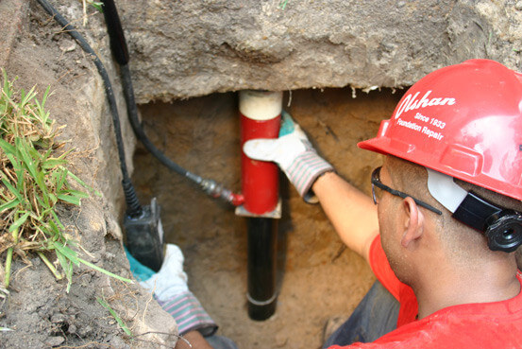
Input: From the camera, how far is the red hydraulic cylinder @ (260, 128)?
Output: The depth is 169.0 cm.
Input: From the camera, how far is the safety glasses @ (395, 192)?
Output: The depth is 120.8 cm.
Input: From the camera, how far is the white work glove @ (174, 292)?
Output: The depth is 150.0 cm.
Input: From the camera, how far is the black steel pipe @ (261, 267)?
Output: The depth is 200.9 cm.
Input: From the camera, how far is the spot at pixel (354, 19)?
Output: The depth is 150.2 cm.
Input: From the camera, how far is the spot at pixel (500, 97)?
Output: The depth is 113.7 cm.
